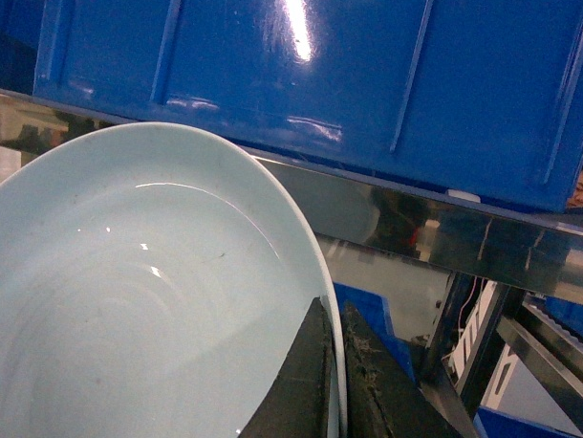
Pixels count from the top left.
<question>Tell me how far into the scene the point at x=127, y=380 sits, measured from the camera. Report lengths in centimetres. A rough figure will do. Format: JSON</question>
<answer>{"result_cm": 12}</answer>
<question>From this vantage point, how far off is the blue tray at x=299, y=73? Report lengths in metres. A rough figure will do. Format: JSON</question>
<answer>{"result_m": 0.27}</answer>
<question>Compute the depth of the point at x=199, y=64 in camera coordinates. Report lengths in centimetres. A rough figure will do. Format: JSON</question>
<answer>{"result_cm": 29}</answer>
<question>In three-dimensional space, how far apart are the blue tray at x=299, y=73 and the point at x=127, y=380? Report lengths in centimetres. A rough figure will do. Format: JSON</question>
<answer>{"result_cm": 23}</answer>
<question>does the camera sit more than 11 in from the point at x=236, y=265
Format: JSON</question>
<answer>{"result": false}</answer>
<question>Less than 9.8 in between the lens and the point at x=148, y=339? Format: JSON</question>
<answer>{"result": true}</answer>
